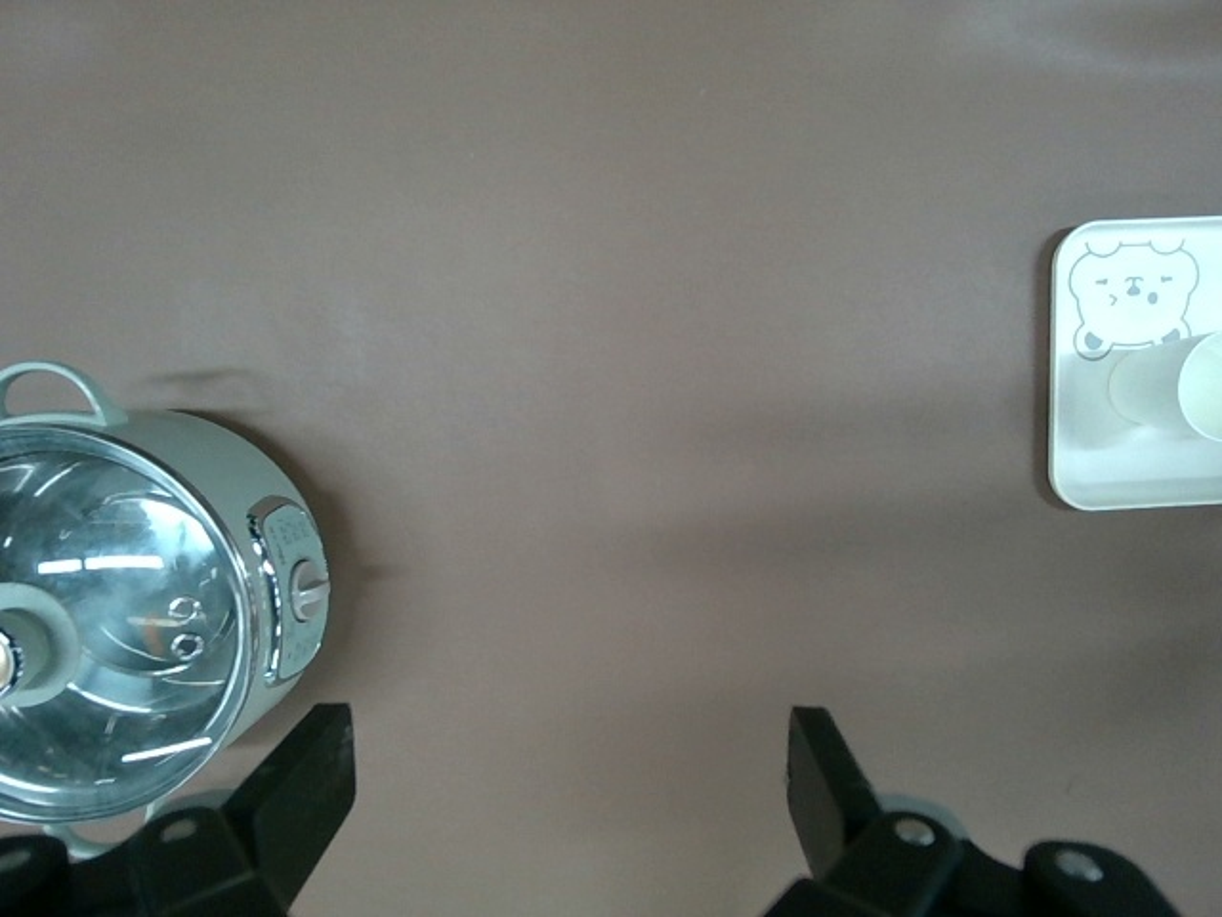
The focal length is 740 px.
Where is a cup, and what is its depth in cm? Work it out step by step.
Position in the image: (1165, 386)
Opposite edges: (1165, 344), (1165, 428)
Size in the image = 428 − 344 = 84 px
Actual size ≈ 5.9 cm
Distance = focal length × actual size ÷ size in the image = 740 × 5.9 ÷ 84 = 52.0 cm
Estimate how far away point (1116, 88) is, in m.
0.556
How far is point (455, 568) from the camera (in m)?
0.575
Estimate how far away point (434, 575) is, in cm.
57.5
